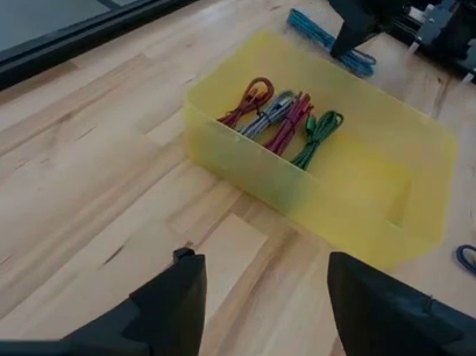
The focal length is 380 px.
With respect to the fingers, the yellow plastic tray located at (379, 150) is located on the right.
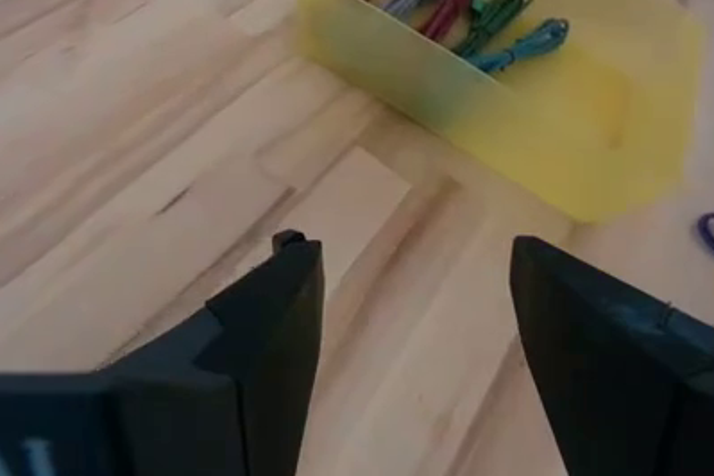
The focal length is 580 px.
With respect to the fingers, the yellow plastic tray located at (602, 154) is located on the right.
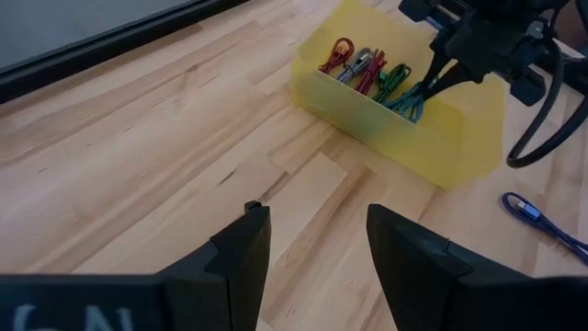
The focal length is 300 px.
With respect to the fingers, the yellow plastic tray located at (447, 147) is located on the right.
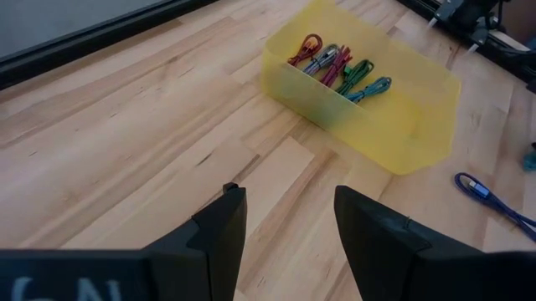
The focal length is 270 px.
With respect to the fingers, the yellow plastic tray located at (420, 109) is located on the right.
